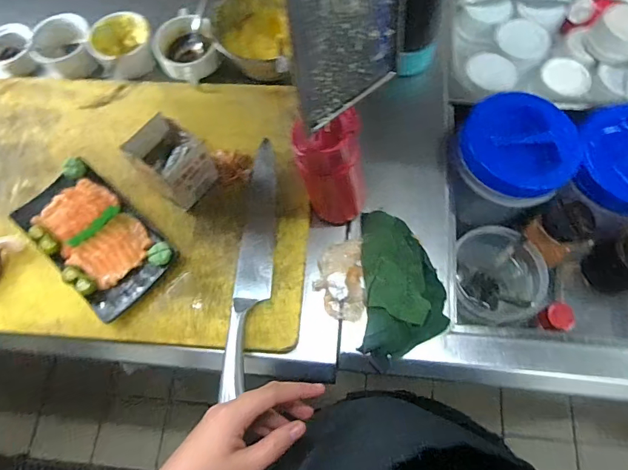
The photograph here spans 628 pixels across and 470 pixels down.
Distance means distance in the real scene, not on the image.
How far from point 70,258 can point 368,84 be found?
42.9cm

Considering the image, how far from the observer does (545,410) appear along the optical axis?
4.093 ft

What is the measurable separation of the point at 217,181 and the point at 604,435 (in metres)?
1.293

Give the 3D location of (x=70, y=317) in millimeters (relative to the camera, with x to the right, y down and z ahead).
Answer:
(-309, 104, 537)

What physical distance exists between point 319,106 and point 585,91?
561 mm

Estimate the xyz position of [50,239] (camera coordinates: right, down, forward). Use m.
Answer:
(-0.342, 0.006, 0.548)

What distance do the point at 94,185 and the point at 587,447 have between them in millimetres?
1412

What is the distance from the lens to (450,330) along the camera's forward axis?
20.84 inches

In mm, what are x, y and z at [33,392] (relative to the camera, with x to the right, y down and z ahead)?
(-924, 520, 1392)

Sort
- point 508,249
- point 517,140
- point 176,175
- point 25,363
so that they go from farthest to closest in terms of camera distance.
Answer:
1. point 25,363
2. point 508,249
3. point 517,140
4. point 176,175

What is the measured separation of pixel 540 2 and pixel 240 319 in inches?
29.31

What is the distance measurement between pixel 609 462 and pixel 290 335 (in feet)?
3.865

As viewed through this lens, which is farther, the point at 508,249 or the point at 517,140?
the point at 508,249

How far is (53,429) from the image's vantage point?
1.376m

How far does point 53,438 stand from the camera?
1.368m

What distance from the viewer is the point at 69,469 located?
1.359 meters

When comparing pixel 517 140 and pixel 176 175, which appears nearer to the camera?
pixel 176 175

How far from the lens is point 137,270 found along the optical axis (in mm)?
546

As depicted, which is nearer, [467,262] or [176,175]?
[176,175]

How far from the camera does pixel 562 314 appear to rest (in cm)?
63.5

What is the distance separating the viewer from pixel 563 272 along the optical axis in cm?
73.6

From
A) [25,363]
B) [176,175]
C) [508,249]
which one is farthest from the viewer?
[25,363]

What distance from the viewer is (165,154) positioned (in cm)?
55.1
